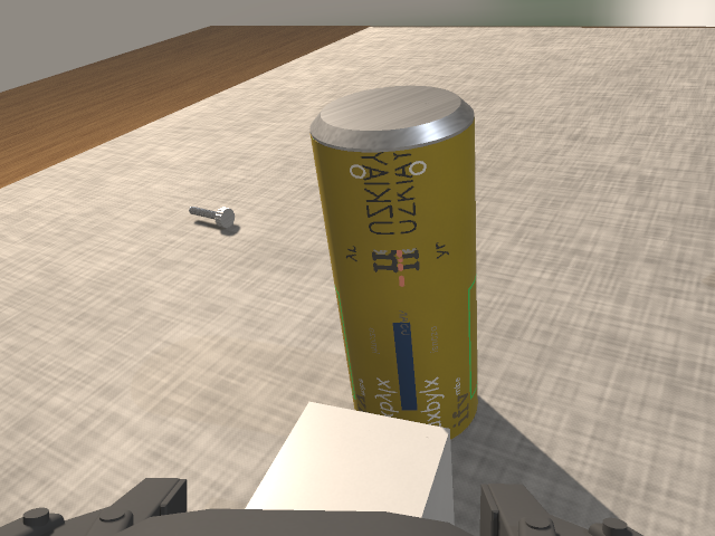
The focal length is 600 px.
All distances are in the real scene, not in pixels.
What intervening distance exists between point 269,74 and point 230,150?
0.280 metres

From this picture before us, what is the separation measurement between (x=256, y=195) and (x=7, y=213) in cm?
20.9

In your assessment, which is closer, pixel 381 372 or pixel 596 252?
pixel 381 372

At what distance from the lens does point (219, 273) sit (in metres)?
0.381

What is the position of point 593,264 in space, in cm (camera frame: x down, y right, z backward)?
(-0.2, 13.5, -34.1)

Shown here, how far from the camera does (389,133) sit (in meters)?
0.173

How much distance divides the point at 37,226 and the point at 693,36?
0.761 m

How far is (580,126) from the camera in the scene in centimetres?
52.4

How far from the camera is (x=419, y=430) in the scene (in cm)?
17.4

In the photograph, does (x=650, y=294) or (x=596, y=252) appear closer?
(x=650, y=294)

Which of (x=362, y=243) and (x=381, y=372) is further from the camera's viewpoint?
(x=381, y=372)

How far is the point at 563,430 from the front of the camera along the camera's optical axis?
0.797 ft

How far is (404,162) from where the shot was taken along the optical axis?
0.572 ft

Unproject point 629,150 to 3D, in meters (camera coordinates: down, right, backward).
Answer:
(-0.093, 0.214, -0.470)

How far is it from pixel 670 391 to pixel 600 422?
1.46 inches

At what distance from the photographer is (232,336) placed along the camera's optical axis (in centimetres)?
32.2

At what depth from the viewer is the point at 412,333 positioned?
0.207m

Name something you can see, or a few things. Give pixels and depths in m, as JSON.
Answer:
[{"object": "bolt", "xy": [220, 217], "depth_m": 0.424}, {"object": "can", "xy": [403, 249], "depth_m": 0.190}]
